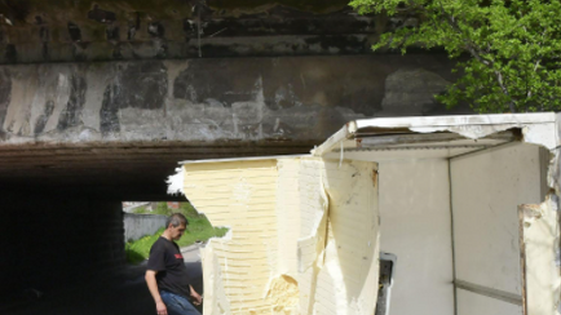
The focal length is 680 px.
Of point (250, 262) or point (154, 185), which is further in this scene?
point (154, 185)

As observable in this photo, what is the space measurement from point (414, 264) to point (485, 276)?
790mm

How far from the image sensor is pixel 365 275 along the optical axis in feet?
14.5

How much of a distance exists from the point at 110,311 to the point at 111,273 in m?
10.4

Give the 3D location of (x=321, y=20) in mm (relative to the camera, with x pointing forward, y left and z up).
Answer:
(8500, -463, 1634)

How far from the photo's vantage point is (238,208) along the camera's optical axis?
5744 millimetres

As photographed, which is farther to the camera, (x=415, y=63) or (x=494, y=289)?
(x=415, y=63)

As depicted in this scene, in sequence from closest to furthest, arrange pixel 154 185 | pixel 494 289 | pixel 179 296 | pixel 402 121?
1. pixel 402 121
2. pixel 494 289
3. pixel 179 296
4. pixel 154 185

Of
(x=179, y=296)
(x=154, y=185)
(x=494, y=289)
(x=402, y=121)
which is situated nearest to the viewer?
(x=402, y=121)

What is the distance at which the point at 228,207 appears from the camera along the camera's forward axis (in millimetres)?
5719

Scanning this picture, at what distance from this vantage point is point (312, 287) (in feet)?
16.9

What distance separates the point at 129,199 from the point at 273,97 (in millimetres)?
14756

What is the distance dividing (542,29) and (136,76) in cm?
457

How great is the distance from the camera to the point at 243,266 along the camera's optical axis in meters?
5.63

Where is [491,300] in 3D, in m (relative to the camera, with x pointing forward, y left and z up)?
(5.46, -1.64, -1.13)

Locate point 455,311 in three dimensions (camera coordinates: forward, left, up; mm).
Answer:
(6230, -1569, -1401)

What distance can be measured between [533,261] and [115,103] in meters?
5.65

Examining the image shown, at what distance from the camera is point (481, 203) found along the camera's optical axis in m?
5.64

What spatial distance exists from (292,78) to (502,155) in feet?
12.1

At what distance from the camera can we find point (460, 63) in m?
7.99

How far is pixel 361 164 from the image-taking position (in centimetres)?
470

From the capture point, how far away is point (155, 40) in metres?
8.59

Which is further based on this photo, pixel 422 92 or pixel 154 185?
pixel 154 185
